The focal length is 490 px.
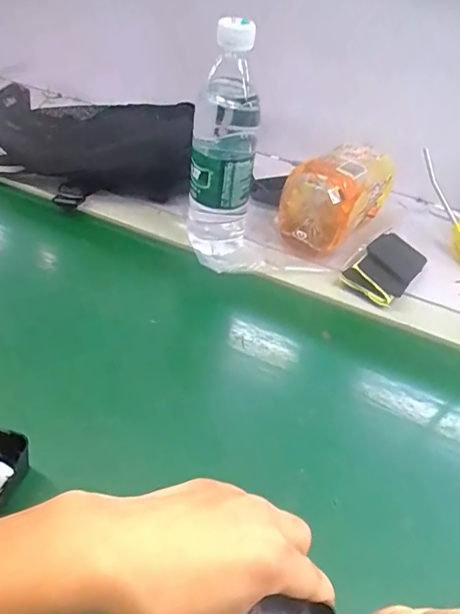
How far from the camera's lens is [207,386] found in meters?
0.599

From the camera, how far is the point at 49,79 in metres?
0.747

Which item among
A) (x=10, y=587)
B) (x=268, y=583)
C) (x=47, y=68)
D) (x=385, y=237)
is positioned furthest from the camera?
(x=47, y=68)

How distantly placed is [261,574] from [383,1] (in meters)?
0.701

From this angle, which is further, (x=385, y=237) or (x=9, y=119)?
(x=9, y=119)

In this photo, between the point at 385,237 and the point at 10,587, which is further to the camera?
the point at 385,237

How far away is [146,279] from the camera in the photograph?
0.557 metres

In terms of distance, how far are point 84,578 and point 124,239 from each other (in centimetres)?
39.5

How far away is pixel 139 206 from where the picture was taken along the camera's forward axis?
0.607 m

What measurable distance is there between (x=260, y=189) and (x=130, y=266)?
203 millimetres

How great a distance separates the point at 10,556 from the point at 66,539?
2.3 centimetres

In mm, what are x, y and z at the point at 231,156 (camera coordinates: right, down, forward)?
(1, -145, 471)

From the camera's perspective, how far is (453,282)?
21.84 inches

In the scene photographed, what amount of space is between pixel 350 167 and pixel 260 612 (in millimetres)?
429

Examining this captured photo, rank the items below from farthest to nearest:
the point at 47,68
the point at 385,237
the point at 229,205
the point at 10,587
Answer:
the point at 47,68 → the point at 385,237 → the point at 229,205 → the point at 10,587

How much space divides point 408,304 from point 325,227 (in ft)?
0.393

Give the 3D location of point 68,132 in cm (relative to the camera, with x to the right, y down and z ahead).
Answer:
(-24.9, -26.8, 74.6)

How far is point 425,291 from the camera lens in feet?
1.750

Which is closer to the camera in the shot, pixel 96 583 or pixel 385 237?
pixel 96 583

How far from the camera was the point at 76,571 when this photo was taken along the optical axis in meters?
0.206

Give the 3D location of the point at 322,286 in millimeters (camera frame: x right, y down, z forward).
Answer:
(101, -23, 530)

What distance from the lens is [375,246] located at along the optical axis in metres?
0.540

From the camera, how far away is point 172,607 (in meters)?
0.213
